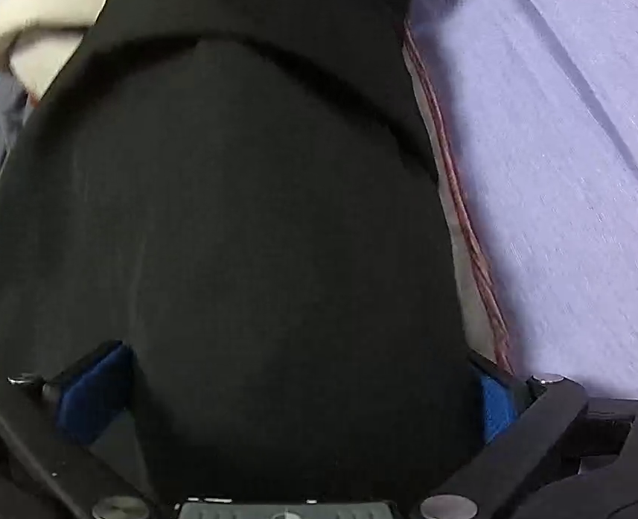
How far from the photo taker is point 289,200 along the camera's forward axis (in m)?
0.131

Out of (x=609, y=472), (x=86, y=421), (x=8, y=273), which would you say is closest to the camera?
(x=609, y=472)

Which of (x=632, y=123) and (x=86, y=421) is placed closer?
(x=86, y=421)

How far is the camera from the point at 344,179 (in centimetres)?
13.7

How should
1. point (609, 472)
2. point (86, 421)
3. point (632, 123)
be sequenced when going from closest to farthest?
point (609, 472) → point (86, 421) → point (632, 123)

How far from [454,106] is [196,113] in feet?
0.273

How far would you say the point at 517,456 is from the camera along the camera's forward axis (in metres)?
0.071

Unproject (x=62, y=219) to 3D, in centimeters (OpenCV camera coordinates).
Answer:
(-8.1, -1.2, 16.2)

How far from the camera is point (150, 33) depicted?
0.148m

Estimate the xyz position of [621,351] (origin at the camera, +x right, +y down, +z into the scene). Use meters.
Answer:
(0.072, 0.023, 0.117)

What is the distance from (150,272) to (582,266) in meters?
0.107

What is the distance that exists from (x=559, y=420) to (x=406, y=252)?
0.207ft

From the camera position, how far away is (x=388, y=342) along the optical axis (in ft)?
0.400

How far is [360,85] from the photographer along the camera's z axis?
14.9 cm

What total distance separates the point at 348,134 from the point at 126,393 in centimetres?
8.5

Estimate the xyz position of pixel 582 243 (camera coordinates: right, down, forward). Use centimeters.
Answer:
(6.7, -0.3, 13.0)

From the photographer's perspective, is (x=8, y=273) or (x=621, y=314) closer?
(x=621, y=314)

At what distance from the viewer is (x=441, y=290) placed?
0.441ft

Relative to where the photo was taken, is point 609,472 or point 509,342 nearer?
point 609,472

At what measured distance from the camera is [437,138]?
0.174 metres

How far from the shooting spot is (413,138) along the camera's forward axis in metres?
0.156

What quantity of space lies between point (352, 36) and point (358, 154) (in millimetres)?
42

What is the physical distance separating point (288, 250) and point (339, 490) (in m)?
0.054
